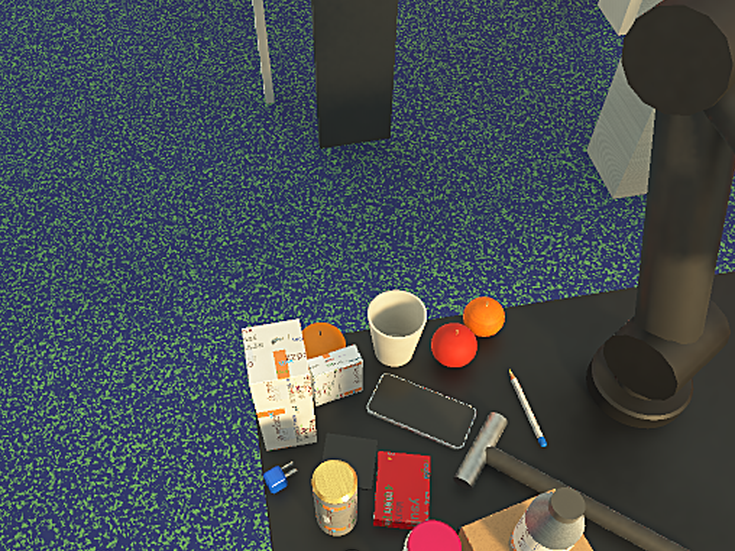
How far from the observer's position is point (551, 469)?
3.113 ft

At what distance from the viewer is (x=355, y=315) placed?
2.120 m

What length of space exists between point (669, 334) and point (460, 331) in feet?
0.868

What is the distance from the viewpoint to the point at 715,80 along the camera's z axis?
633 mm

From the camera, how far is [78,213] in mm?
2359

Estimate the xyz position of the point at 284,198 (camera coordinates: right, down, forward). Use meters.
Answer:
(-0.292, -0.265, 2.409)

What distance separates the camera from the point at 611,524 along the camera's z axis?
2.904 feet

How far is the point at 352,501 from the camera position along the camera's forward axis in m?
0.801

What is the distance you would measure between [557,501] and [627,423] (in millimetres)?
381

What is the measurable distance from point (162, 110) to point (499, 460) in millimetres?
2197

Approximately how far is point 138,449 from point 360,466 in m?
1.117

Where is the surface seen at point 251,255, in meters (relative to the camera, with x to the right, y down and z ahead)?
(-0.384, -0.067, 2.257)

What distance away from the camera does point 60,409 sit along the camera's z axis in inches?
74.98

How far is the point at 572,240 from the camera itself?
2.310m

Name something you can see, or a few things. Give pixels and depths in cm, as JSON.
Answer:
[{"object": "plug", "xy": [278, 477], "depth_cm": 89.9}, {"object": "cup", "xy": [395, 321], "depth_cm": 104.7}]
